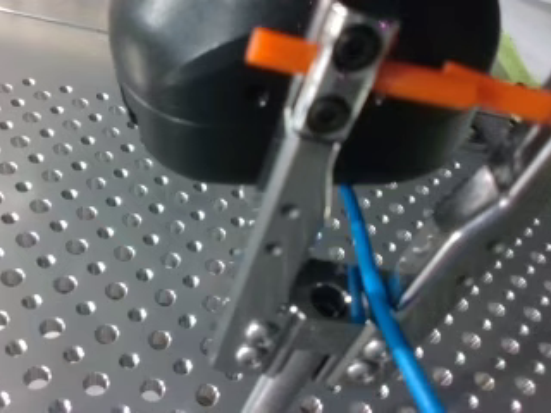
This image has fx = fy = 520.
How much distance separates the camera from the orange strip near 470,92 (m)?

The depth is 0.058 m.

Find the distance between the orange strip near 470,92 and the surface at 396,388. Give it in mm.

My estimate is 181 mm.

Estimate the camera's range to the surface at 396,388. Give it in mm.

215 mm, roughly.

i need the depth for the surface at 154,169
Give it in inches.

It's 10.4 in away.

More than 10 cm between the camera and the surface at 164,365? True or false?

true

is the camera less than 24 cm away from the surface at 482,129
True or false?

false

